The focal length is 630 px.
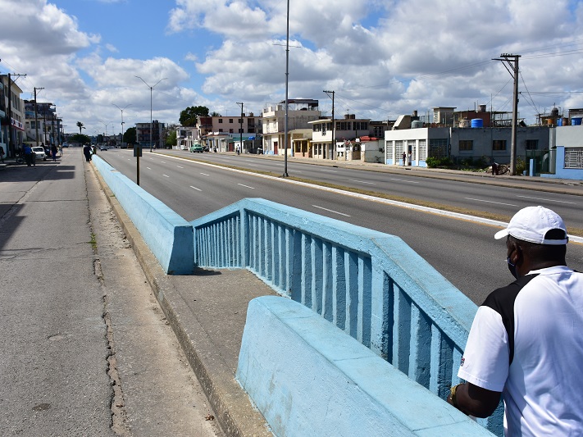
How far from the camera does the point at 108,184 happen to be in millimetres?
25450

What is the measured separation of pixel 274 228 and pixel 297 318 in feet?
9.20

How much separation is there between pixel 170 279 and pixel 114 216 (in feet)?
32.5

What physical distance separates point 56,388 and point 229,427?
72.1 inches

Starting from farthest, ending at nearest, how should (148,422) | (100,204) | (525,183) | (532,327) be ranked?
1. (525,183)
2. (100,204)
3. (148,422)
4. (532,327)

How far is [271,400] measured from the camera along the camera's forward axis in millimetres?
3913

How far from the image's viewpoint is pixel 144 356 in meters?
6.04

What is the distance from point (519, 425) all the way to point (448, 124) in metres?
69.1

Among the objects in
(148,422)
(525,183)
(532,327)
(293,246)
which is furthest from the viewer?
(525,183)

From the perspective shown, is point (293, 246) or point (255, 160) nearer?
point (293, 246)

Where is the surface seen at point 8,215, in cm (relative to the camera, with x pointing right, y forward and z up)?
(-810, 1785, 9)

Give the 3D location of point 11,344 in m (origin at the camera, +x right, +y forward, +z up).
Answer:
(-2.80, 6.23, -1.26)

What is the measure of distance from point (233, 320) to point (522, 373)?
4180 millimetres

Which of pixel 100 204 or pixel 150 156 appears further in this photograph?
pixel 150 156

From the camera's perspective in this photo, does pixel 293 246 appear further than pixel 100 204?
No

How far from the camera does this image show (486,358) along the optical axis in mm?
2429

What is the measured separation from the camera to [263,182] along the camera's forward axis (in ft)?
107

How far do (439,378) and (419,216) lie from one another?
1411cm

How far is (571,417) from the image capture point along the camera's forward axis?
2.42 m

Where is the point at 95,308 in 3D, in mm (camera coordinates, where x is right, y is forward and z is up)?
(-2427, 7731, -1117)

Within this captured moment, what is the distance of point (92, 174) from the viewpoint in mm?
38521

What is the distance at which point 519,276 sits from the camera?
269 centimetres

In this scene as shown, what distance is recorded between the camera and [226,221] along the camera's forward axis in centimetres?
894
